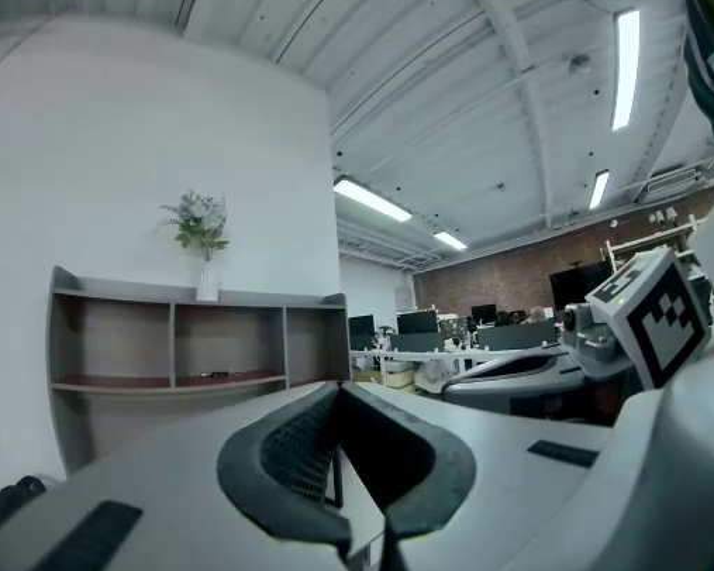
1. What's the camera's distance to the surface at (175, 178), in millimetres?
529 mm
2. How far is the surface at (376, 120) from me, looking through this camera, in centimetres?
164.1 cm
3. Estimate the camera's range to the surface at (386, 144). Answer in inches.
76.8 in
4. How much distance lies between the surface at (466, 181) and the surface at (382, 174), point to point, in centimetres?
124.4 cm
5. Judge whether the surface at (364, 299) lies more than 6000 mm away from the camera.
no
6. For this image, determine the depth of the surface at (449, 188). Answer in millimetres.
2800 mm
